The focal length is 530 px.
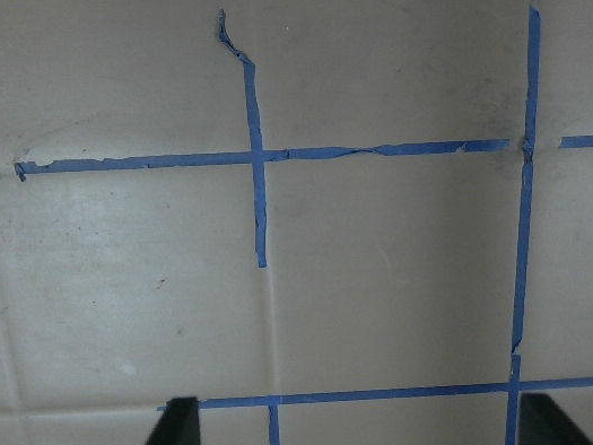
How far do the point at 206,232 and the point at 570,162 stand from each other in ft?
1.08

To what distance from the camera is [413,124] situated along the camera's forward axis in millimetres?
446

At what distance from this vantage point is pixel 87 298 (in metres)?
0.49

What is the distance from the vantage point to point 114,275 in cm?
48.3

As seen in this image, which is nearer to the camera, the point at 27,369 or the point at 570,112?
the point at 570,112

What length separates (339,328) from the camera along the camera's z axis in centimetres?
49.5

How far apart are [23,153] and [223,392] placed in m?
0.28

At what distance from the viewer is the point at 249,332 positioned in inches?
19.55

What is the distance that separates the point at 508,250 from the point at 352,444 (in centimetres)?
24.6

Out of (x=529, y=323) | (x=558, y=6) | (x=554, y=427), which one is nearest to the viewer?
(x=554, y=427)

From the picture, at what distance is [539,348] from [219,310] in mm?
308

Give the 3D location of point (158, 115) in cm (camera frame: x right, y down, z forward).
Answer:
(-11.6, -9.0, 44.7)

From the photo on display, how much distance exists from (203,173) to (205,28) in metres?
0.12

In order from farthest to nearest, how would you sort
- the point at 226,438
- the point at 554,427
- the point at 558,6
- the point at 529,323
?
1. the point at 226,438
2. the point at 529,323
3. the point at 558,6
4. the point at 554,427

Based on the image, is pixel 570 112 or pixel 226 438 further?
pixel 226 438

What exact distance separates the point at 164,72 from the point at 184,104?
1.17 inches

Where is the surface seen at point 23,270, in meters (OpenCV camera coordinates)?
(-0.246, 0.043, 0.484)

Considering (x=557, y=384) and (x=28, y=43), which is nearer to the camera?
(x=28, y=43)

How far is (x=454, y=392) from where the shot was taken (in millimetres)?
511

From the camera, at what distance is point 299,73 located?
43.7 cm

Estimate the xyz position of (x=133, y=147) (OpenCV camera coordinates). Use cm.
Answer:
(-13.9, -6.4, 45.4)

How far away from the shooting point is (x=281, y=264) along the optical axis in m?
0.48

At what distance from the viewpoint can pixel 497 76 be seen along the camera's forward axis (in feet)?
1.43
